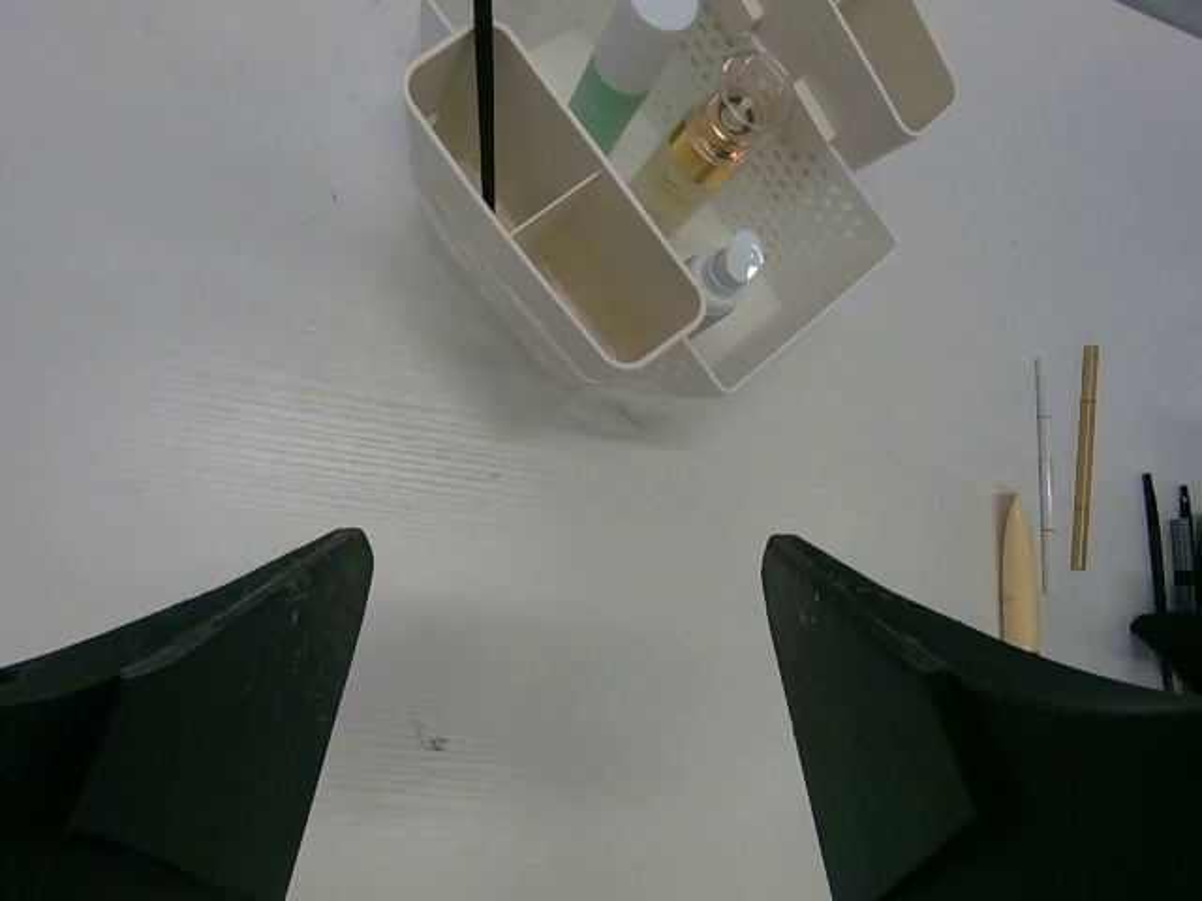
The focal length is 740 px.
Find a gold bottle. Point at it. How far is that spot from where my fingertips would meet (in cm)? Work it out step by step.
Where the fingertips would meet: at (566, 545), depth ≈ 14.9 cm
Gold bottle: at (707, 149), depth ≈ 32.1 cm
Forward = object depth - fingertip depth = 32.1 - 14.9 = 17.2 cm
Right of the fingertips ≈ 5.5 cm
Down from the fingertips ≈ -15.4 cm
Distance = √(forward² + right² + down²) = √(17.2² + 5.5² + (-15.4)²) = 23.7 cm
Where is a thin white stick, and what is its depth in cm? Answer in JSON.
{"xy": [1041, 408], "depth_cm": 47.5}
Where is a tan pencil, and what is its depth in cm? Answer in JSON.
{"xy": [1086, 417], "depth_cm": 48.3}
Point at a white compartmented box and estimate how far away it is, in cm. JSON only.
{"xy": [598, 295], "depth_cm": 31.6}
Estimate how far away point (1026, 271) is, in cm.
48.4
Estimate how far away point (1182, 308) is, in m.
0.524
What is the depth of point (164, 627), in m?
0.092
